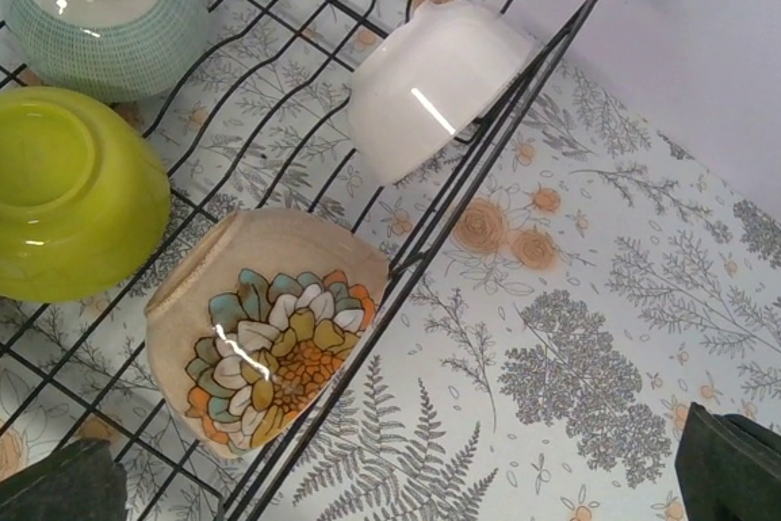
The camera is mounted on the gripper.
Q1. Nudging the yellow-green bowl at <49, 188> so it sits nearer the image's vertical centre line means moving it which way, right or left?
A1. right

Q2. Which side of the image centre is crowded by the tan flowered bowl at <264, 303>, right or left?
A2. left

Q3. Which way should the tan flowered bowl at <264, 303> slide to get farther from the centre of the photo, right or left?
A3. left

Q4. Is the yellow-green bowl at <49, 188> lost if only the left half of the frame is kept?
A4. no

